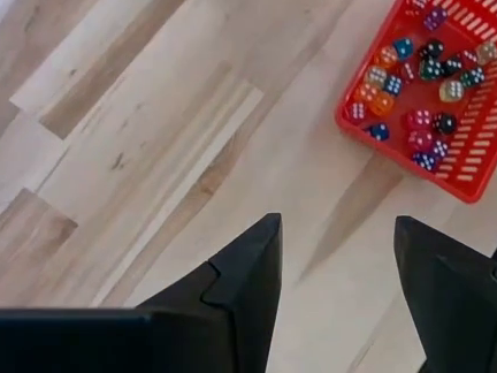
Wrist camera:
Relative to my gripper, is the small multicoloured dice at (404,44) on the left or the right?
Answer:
Right.
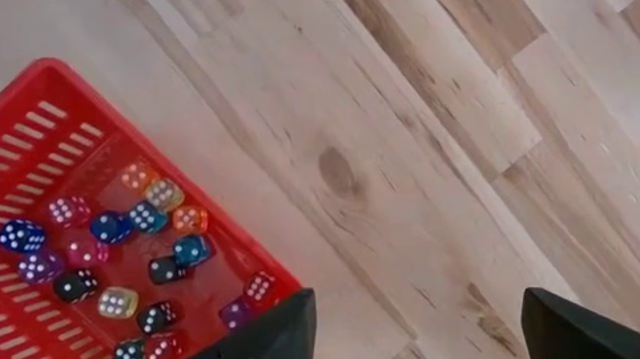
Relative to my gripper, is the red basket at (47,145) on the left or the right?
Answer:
Left.
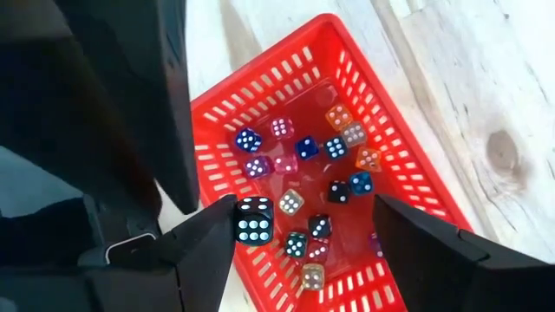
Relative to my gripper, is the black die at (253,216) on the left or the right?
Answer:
Left.
